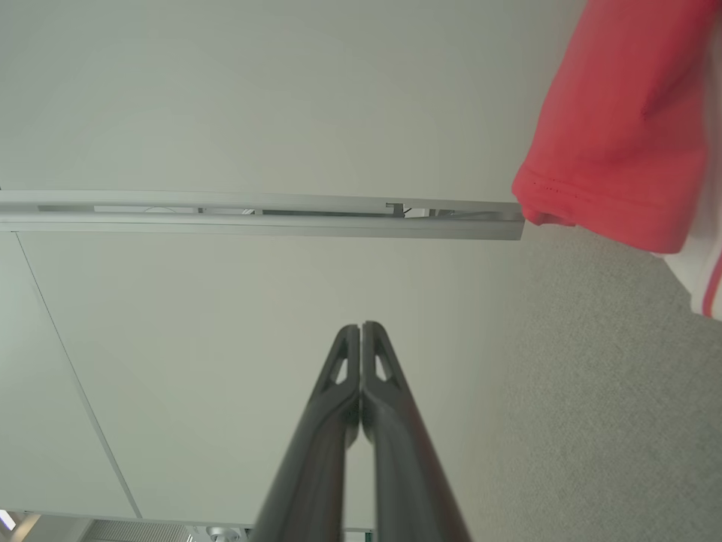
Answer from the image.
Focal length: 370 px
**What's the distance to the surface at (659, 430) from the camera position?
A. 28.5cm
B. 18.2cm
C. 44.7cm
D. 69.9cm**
B. 18.2cm

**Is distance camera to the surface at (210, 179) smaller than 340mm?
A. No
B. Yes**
A. No

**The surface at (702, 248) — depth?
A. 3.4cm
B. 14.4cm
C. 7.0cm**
B. 14.4cm

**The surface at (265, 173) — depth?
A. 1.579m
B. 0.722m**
B. 0.722m

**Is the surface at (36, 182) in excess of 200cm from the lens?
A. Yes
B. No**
B. No

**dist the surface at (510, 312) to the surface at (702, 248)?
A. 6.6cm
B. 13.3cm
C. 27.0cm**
C. 27.0cm

